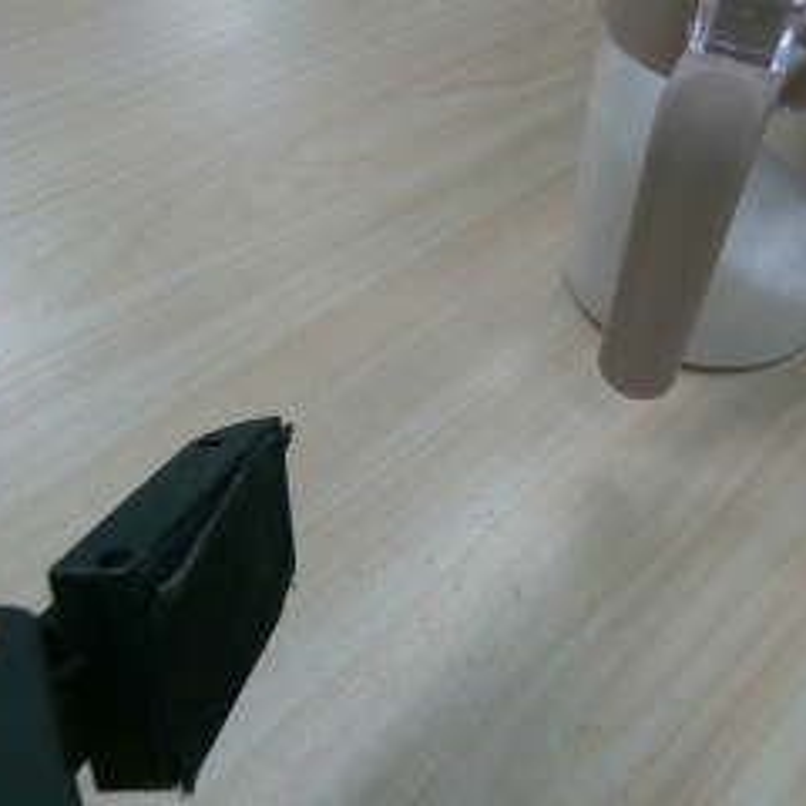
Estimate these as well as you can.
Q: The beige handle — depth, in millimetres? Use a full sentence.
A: The distance from the camera to the beige handle comes out to 119 mm.
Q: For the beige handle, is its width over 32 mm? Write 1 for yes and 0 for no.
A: 0
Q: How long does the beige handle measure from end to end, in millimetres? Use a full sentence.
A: The real-world length of the beige handle comes to approximately 68 mm.
